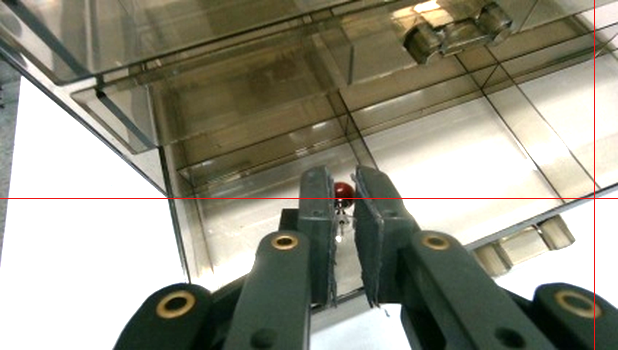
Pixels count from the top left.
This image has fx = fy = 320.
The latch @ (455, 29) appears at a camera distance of 0.102 m.
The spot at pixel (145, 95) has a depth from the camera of 0.088 m.
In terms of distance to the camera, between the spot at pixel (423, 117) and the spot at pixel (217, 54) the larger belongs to the spot at pixel (423, 117).
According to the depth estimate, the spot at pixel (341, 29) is 0.093 m from the camera.
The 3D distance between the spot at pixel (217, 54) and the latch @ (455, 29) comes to 0.075 m.
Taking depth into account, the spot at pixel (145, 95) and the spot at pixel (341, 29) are 0.059 m apart.
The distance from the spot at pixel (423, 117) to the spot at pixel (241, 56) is 0.098 m.
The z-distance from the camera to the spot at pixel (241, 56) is 0.089 m.
